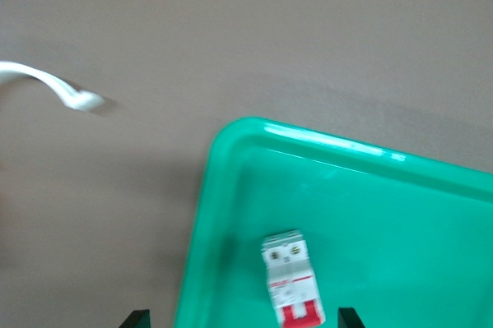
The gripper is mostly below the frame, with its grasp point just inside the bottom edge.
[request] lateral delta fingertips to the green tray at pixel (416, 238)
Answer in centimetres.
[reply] 15.4cm right, roughly.
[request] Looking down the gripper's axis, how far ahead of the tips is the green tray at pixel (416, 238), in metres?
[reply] 0.135m from the fingertips.
